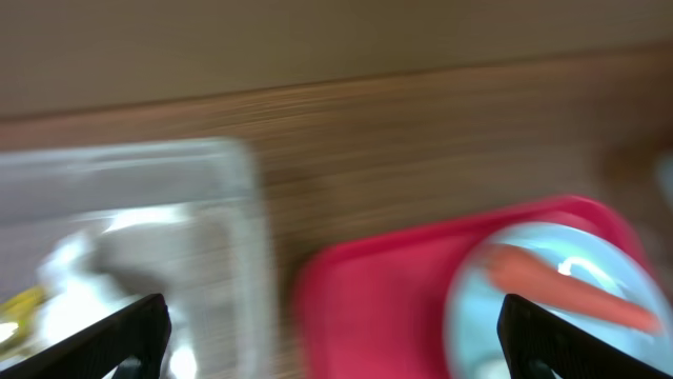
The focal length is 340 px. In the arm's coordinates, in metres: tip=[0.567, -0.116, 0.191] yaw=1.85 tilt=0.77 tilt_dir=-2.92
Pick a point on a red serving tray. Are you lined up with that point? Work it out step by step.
Red serving tray: pixel (374, 282)
Where the gripper would land if lowered vertically: (320, 305)
Gap right in the image: about 0.046 m
Gap up in the image: about 0.018 m
Image right, in the arm's axes = (cos(yaw), sin(yaw)) = (cos(1.85), sin(1.85)) = (-0.276, 0.961)
Image up, in the arm's axes = (-sin(yaw), cos(yaw)) = (-0.961, -0.276)
Move = gap right * image right + gap up * image up = 0.046 * (-0.276, 0.961) + 0.018 * (-0.961, -0.276) = (-0.030, 0.039) m
Target = tip + move = (0.567, -0.116) + (-0.030, 0.039) = (0.537, -0.077) m
Length of the move = sqrt((-0.030)^2 + 0.039^2) = 0.049 m
Lined up (within 0.02 m)? 0.049 >= 0.02, so no
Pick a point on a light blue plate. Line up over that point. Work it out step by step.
Light blue plate: pixel (575, 252)
Where the gripper would land if lowered vertically: (320, 305)
Gap right in the image: about 0.227 m
Gap up in the image: about 0.046 m
Image right, in the arm's axes = (cos(yaw), sin(yaw)) = (cos(1.85), sin(1.85)) = (-0.276, 0.961)
Image up, in the arm's axes = (-sin(yaw), cos(yaw)) = (-0.961, -0.276)
Move = gap right * image right + gap up * image up = 0.227 * (-0.276, 0.961) + 0.046 * (-0.961, -0.276) = (-0.107, 0.205) m
Target = tip + move = (0.567, -0.116) + (-0.107, 0.205) = (0.460, 0.089) m
Length of the move = sqrt((-0.107)^2 + 0.205^2) = 0.231 m
Lined up before moving (within 0.02 m)? 0.231 >= 0.02, so no
